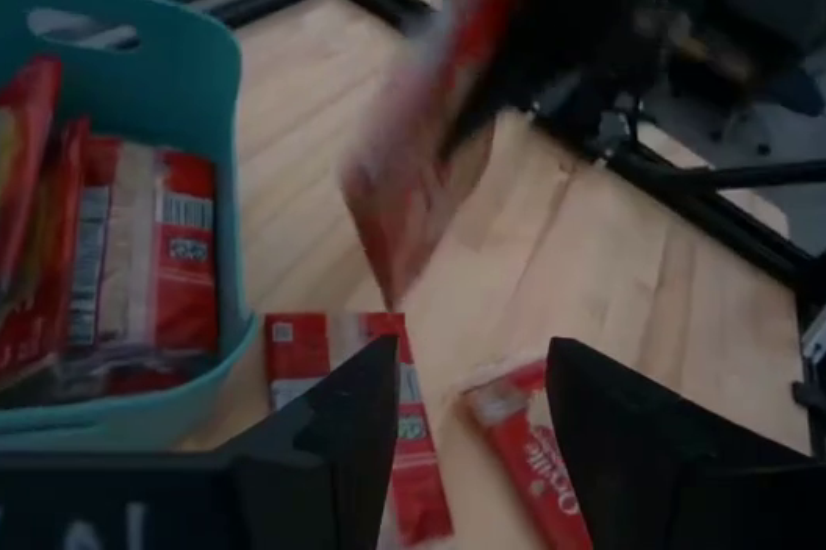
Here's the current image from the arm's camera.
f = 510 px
gripper advance to level with the teal basket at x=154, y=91: 28.7 cm.
gripper advance to level with the red popcorn bag at x=310, y=339: 21.2 cm.
L/R of the teal basket w.r.t. gripper: Left.
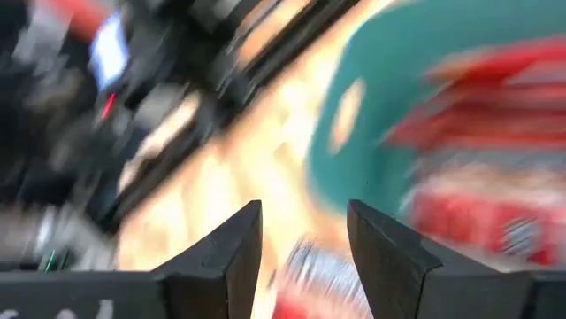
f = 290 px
gripper advance to level with the teal basket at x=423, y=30: 17.0 cm.
L/R of the teal basket w.r.t. gripper: Right.
